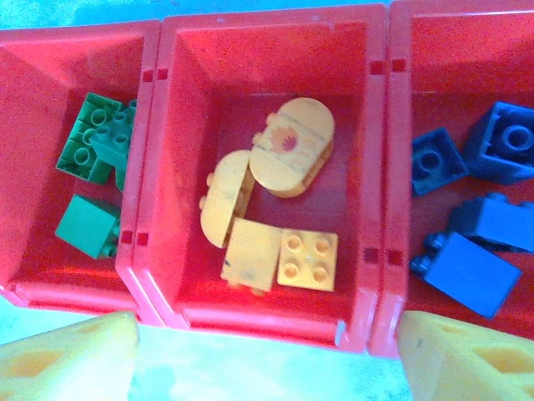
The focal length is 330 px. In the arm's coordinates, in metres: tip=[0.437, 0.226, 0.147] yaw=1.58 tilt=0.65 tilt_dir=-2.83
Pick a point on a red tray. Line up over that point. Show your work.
Red tray: pixel (376, 167)
Going straight down, the gripper lands at: (307, 291)
Gap right in the image ≈ 0.038 m
Gap up in the image ≈ 0.061 m
Image right, in the arm's axes = (cos(yaw), sin(yaw)) = (cos(1.58), sin(1.58)) = (-0.009, 1.000)
Image up, in the arm's axes = (-sin(yaw), cos(yaw)) = (-1.000, -0.009)
Move = gap right * image right + gap up * image up = 0.038 * (-0.009, 1.000) + 0.061 * (-1.000, -0.009) = (-0.061, 0.037) m
New position = tip + move = (0.437, 0.226) + (-0.061, 0.037) = (0.376, 0.263) m
Length of the move = sqrt((-0.061)^2 + 0.037^2) = 0.071 m
Lined up before the move (within 0.02 m)? 0.071 >= 0.02, so no
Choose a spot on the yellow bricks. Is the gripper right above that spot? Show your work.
Yellow bricks: pixel (289, 154)
Going straight down, the gripper lands at: (307, 291)
Gap right in the image ≈ -0.008 m
Gap up in the image ≈ 0.082 m
Image right, in the arm's axes = (cos(yaw), sin(yaw)) = (cos(1.58), sin(1.58)) = (-0.009, 1.000)
Image up, in the arm's axes = (-sin(yaw), cos(yaw)) = (-1.000, -0.009)
Move = gap right * image right + gap up * image up = -0.008 * (-0.009, 1.000) + 0.082 * (-1.000, -0.009) = (-0.082, -0.009) m
New position = tip + move = (0.437, 0.226) + (-0.082, -0.009) = (0.355, 0.217) m
Length of the move = sqrt((-0.082)^2 + (-0.009)^2) = 0.082 m
Lined up (within 0.02 m)? 0.082 >= 0.02, so no
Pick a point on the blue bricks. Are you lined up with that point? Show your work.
Blue bricks: pixel (471, 271)
Going straight down, the gripper lands at: (307, 291)
Gap right in the image ≈ 0.089 m
Gap up in the image ≈ 0.012 m
Image right, in the arm's axes = (cos(yaw), sin(yaw)) = (cos(1.58), sin(1.58)) = (-0.009, 1.000)
Image up, in the arm's axes = (-sin(yaw), cos(yaw)) = (-1.000, -0.009)
Move = gap right * image right + gap up * image up = 0.089 * (-0.009, 1.000) + 0.012 * (-1.000, -0.009) = (-0.013, 0.089) m
New position = tip + move = (0.437, 0.226) + (-0.013, 0.089) = (0.424, 0.315) m
Length of the move = sqrt((-0.013)^2 + 0.089^2) = 0.090 m
Lined up (within 0.02 m)? 0.090 >= 0.02, so no
